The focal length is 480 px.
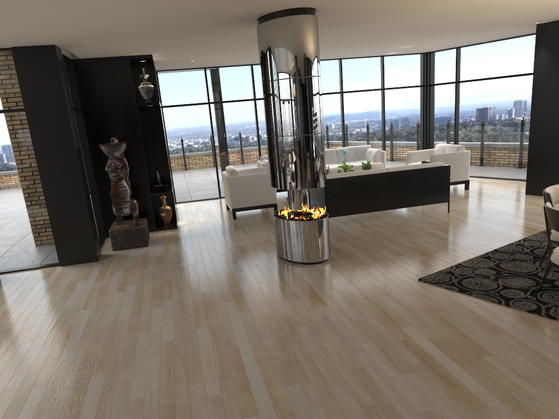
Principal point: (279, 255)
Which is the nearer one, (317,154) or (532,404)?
(532,404)

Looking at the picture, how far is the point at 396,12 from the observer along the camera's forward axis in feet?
18.4

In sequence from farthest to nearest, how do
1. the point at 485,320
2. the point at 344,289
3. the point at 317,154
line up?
the point at 317,154 → the point at 344,289 → the point at 485,320

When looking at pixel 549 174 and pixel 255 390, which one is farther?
pixel 549 174

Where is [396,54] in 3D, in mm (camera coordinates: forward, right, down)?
(10651, 2576, -4453)

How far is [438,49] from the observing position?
34.4 ft

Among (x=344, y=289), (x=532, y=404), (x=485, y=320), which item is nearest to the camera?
(x=532, y=404)

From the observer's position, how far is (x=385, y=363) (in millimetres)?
3400

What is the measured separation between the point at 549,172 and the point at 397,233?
3318 mm

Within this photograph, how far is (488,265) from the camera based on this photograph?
5089 mm

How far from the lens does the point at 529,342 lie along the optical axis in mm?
3514

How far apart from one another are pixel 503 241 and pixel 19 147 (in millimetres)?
6150

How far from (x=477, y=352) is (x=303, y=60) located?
3.34 m

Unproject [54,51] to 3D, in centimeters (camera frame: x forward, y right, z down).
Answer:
(579, -271, -246)

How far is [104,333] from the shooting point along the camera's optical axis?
4284 millimetres

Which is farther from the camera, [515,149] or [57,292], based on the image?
[515,149]

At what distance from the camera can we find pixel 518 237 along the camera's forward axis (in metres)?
6.05

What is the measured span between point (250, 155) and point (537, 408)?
8.74 meters

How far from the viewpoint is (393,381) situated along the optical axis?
3166 mm

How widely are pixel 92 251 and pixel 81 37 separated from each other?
2.65m

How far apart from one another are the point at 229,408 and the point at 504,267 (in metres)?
3.39

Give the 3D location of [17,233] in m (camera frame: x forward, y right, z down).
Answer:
(6.34, -3.45, -0.29)

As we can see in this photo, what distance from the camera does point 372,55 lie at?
1043cm
